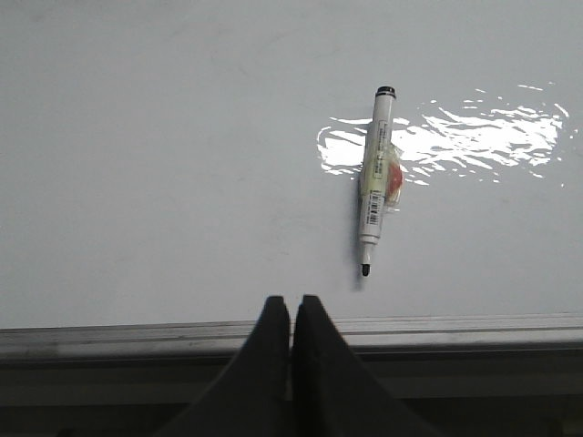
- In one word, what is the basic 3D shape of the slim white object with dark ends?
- Cylinder
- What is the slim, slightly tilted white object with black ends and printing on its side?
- A marker pen
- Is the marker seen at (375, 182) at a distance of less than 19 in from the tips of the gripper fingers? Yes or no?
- yes
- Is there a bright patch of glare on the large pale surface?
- Yes, there is a bright patch of glare on it.
